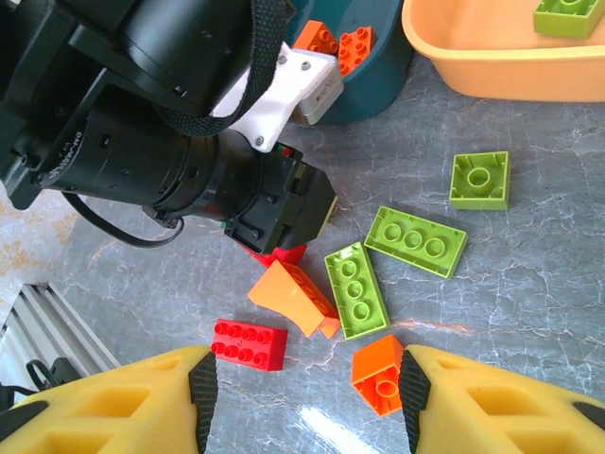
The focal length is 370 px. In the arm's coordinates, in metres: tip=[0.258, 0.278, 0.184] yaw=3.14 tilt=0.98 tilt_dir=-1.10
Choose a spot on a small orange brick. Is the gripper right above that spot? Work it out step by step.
Small orange brick: pixel (383, 374)
Where the gripper would land: (463, 368)
Offset right in the picture ≈ -0.041 m
Offset up in the picture ≈ -0.003 m
Picture right, in the arm's axes = (cos(yaw), sin(yaw)) = (cos(3.14), sin(3.14)) = (-1.000, 0.002)
Picture up, in the arm's axes = (-sin(yaw), cos(yaw)) = (-0.002, -1.000)
Move = offset right × picture right + offset up × picture up = -0.041 × (-1.000, 0.002) + (-0.003) × (-0.002, -1.000) = (0.041, 0.003) m
Target = tip + move = (0.258, 0.278) + (0.041, 0.003) = (0.299, 0.281) m
Distance to move = √(0.041² + 0.003²) = 0.041 m
Lined up (within 0.02 m)? 0.041 ≥ 0.02, so no
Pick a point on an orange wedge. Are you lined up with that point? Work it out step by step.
Orange wedge: pixel (293, 299)
Where the gripper would land: (463, 368)
Offset right in the picture ≈ -0.101 m
Offset up in the picture ≈ 0.048 m
Picture right, in the arm's axes = (cos(yaw), sin(yaw)) = (cos(3.14), sin(3.14)) = (-1.000, 0.002)
Picture up, in the arm's axes = (-sin(yaw), cos(yaw)) = (-0.002, -1.000)
Move = offset right × picture right + offset up × picture up = -0.101 × (-1.000, 0.002) + 0.048 × (-0.002, -1.000) = (0.101, -0.048) m
Target = tip + move = (0.258, 0.278) + (0.101, -0.048) = (0.359, 0.230) m
Distance to move = √(0.101² + (-0.048)²) = 0.112 m
Lined up (within 0.02 m)? 0.112 ≥ 0.02, so no
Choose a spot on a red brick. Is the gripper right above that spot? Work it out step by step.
Red brick: pixel (249, 343)
Where the gripper would land: (463, 368)
Offset right in the picture ≈ -0.155 m
Offset up in the picture ≈ 0.020 m
Picture right, in the arm's axes = (cos(yaw), sin(yaw)) = (cos(3.14), sin(3.14)) = (-1.000, 0.002)
Picture up, in the arm's axes = (-sin(yaw), cos(yaw)) = (-0.002, -1.000)
Move = offset right × picture right + offset up × picture up = -0.155 × (-1.000, 0.002) + 0.020 × (-0.002, -1.000) = (0.155, -0.020) m
Target = tip + move = (0.258, 0.278) + (0.155, -0.020) = (0.413, 0.258) m
Distance to move = √(0.155² + (-0.020)²) = 0.156 m
Lined up (within 0.02 m)? 0.156 ≥ 0.02, so no
